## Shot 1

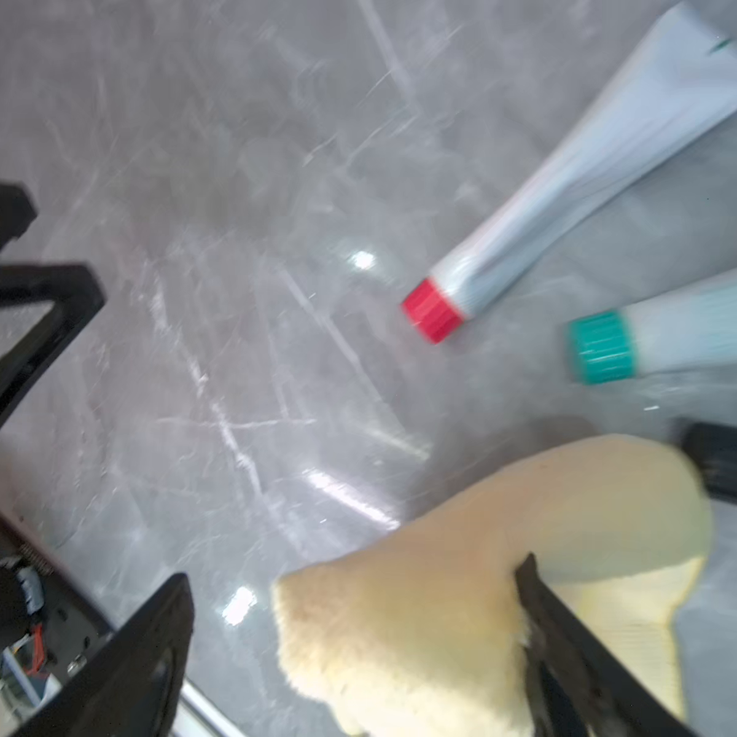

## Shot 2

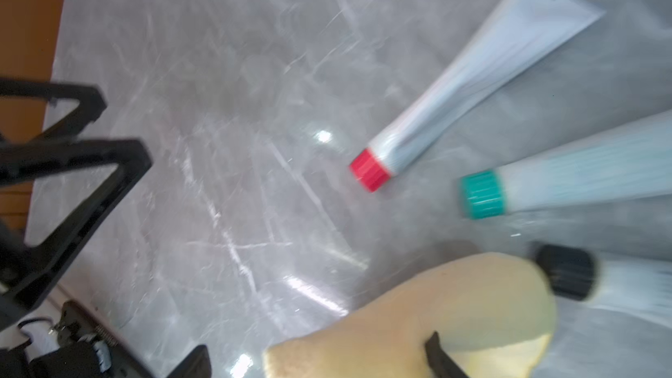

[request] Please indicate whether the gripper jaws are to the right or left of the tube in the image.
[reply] Left
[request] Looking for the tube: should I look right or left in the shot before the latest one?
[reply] Right
